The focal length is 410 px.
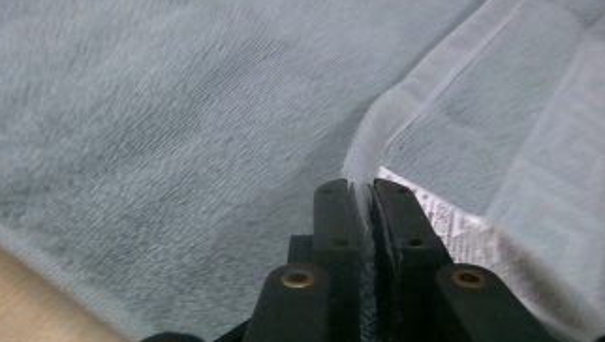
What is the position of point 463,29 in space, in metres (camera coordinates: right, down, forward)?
(0.092, -0.081, 0.231)

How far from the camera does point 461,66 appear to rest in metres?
0.212

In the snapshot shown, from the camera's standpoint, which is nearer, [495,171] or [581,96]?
[495,171]

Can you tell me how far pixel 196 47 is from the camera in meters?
0.174

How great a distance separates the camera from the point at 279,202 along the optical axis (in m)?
0.137

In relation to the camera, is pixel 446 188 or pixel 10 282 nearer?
pixel 10 282

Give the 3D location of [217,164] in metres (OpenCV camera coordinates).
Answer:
(-0.029, -0.002, 0.139)

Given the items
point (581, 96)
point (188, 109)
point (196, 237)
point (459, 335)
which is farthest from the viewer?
point (581, 96)

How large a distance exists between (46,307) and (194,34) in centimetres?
11.7

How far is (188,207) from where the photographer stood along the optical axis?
0.401 feet

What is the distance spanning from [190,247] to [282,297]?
0.175 feet

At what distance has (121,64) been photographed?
0.515 feet

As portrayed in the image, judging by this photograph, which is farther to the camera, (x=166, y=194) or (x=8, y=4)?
(x=8, y=4)

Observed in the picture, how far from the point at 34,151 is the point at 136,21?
0.080m

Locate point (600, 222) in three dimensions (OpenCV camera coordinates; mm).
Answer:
(134, 23, 176)

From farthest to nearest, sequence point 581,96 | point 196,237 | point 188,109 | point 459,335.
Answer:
point 581,96 > point 188,109 > point 196,237 > point 459,335

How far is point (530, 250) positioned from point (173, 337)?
0.145 m

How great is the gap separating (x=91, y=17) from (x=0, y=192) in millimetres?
90

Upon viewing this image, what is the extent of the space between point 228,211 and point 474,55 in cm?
16.8

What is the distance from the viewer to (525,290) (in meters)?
0.136

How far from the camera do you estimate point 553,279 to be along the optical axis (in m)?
0.136

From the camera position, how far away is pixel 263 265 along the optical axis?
0.116 meters

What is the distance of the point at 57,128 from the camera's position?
0.127m
